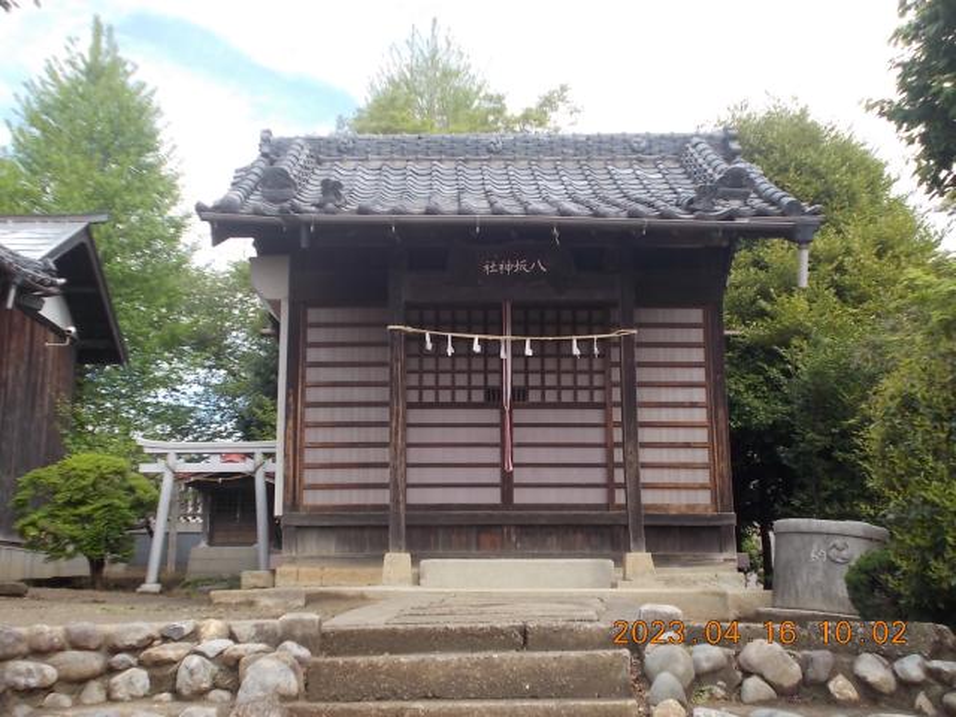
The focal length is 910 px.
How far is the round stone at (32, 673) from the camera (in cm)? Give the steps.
Edge pixels: (0, 675), (58, 675)
Physical size ≈ 36.0 cm
Size in the image = 58 - 0 = 58 px
Distance from the camera = focal length * physical size / size in the image = 910 * 36.0 / 58 = 564.8 cm
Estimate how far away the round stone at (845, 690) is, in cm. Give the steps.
Edge pixels: (831, 678), (856, 702)
Physical size ≈ 21.5 cm
Size in the image = sqrt((856 - 831)^2 + (702 - 678)^2) = 35 px
Distance from the camera = focal length * physical size / size in the image = 910 * 21.5 / 35 = 559.0 cm
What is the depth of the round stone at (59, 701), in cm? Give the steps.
Edge pixels: (42, 700), (72, 705)
Physical size ≈ 18.6 cm
Size in the image = sqrt((72 - 42)^2 + (705 - 700)^2) = 30 px
Distance from the camera = focal length * physical size / size in the image = 910 * 18.6 / 30 = 564.2 cm
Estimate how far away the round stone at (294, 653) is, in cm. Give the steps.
Edge pixels: (280, 643), (310, 661)
Physical size ≈ 22.4 cm
Size in the image = sqrt((310 - 280)^2 + (661 - 643)^2) = 35 px
Distance from the camera = focal length * physical size / size in the image = 910 * 22.4 / 35 = 582.4 cm
